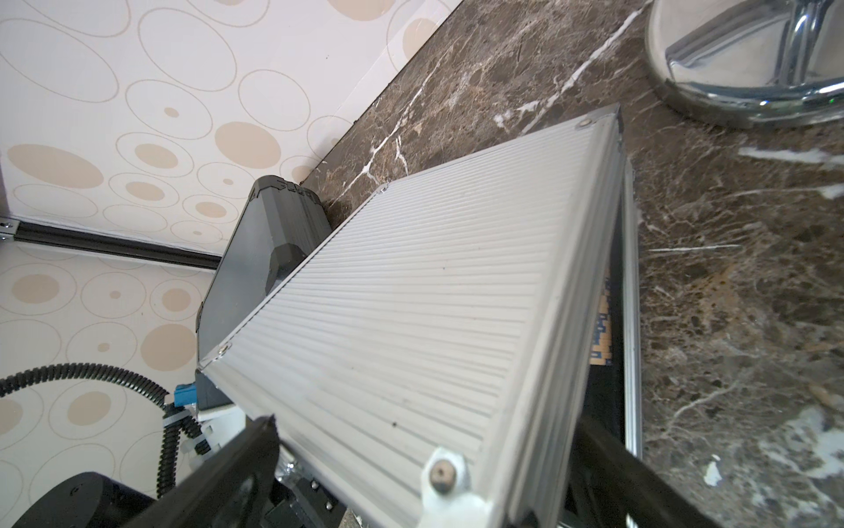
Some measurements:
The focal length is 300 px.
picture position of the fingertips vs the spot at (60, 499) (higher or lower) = higher
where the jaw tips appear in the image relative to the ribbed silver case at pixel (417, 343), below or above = below
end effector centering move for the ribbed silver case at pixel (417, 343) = left by 0 cm and up by 2 cm
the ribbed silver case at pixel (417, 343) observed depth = 10 cm
